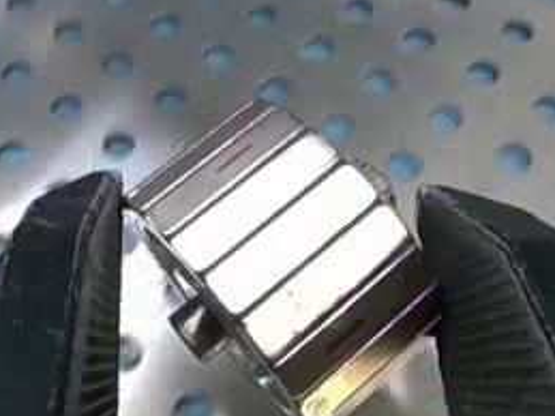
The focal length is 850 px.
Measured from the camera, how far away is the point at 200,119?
16.8cm

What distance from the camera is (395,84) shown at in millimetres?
177

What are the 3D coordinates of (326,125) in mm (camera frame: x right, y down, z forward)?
(10, -16, 170)

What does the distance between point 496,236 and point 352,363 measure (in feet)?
0.08

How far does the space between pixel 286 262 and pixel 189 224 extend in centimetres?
1.3

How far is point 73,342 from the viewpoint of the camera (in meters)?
0.07

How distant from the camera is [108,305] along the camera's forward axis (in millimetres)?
91

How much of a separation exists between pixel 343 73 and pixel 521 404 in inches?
4.27

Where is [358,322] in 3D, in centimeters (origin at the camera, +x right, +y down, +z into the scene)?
(0.9, 1.3, 9.9)

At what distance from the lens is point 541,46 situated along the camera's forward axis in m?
0.18

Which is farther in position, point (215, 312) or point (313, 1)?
point (313, 1)

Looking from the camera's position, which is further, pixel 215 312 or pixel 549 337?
pixel 215 312

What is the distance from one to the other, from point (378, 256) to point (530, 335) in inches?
0.96

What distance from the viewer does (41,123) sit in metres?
0.17

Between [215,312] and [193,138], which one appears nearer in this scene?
[215,312]

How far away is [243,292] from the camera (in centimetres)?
9.6

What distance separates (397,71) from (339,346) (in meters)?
0.09

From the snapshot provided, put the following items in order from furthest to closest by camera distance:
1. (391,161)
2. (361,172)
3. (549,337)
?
(391,161) → (361,172) → (549,337)

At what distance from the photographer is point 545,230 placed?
9.1cm

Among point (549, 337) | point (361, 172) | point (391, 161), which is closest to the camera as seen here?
point (549, 337)

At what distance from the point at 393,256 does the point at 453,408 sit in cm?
2.0

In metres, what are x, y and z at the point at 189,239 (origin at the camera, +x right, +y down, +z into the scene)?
(-0.011, 0.004, 0.100)

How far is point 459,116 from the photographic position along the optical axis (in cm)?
17.3
